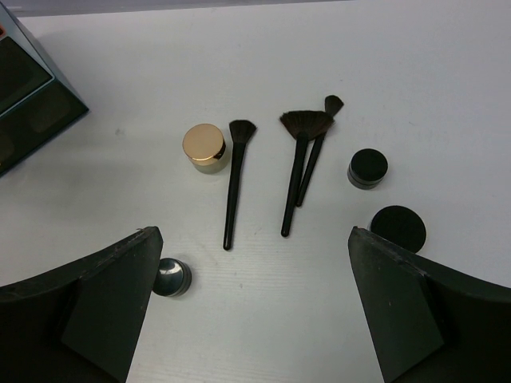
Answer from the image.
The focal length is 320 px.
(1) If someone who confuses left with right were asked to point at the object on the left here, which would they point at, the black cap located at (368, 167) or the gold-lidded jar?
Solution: The black cap.
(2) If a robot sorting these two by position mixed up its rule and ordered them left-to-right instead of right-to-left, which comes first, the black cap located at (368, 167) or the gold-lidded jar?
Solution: The gold-lidded jar.
